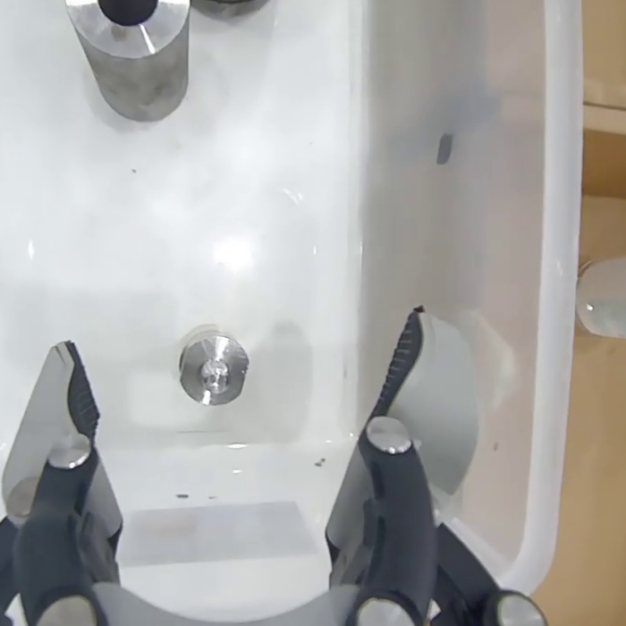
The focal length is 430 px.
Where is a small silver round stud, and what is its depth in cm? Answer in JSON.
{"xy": [212, 369], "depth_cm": 15.4}
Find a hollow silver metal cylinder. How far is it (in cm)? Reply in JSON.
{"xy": [124, 43], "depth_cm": 12.7}
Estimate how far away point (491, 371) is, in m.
0.12
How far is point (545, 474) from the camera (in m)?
0.11
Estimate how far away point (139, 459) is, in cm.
19.3
